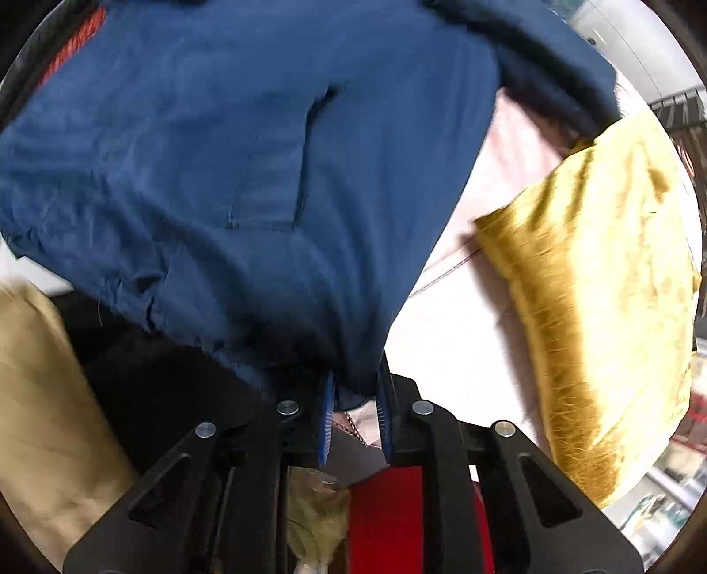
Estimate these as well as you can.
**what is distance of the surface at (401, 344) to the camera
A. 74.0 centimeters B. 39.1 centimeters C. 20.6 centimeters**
C.

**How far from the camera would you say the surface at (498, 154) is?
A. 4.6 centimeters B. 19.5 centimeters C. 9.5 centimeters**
B.

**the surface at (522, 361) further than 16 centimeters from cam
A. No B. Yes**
B.

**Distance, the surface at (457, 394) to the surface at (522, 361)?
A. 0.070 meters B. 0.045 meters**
A.

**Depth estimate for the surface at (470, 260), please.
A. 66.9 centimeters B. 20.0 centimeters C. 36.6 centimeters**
B.

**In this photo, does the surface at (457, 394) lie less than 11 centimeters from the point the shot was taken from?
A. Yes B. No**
B.

